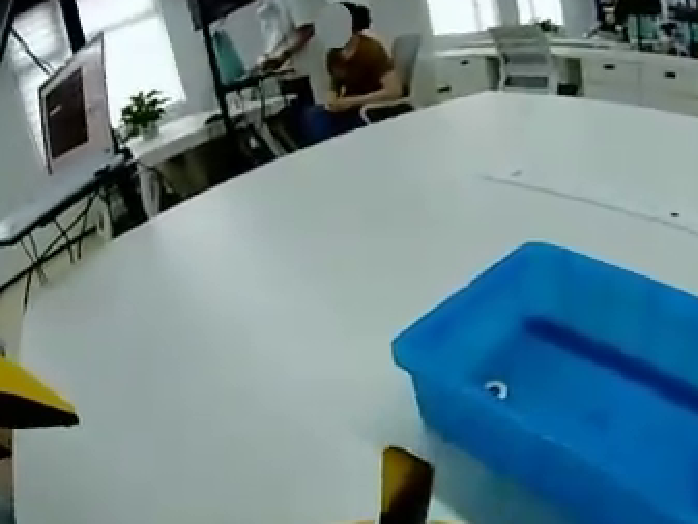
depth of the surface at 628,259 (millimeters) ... 294
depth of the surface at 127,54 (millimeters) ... 3646
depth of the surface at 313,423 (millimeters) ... 232
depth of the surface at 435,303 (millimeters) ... 304
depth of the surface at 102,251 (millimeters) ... 633
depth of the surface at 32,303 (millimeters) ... 538
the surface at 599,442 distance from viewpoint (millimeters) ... 171
